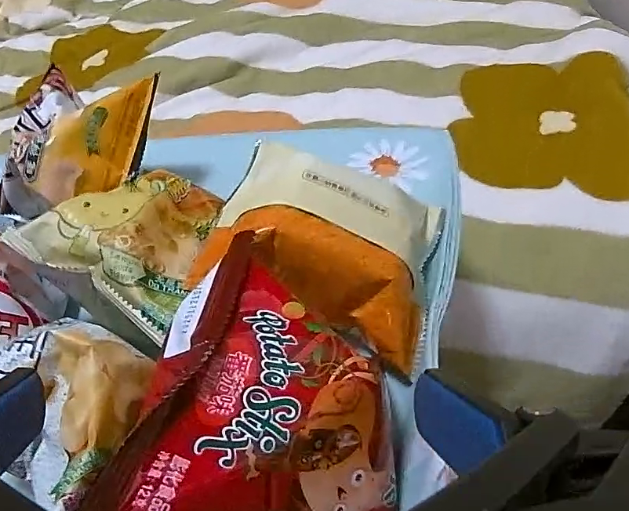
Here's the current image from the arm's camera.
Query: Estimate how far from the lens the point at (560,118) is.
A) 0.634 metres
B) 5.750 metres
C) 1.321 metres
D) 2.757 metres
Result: A) 0.634 metres
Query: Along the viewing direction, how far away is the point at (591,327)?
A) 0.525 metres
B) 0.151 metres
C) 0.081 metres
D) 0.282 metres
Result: A) 0.525 metres
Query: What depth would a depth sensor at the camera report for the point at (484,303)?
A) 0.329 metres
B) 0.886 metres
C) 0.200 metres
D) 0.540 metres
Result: D) 0.540 metres
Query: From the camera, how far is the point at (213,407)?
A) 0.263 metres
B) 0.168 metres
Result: B) 0.168 metres
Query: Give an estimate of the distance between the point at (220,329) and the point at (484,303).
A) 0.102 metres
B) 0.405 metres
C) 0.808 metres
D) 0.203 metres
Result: B) 0.405 metres
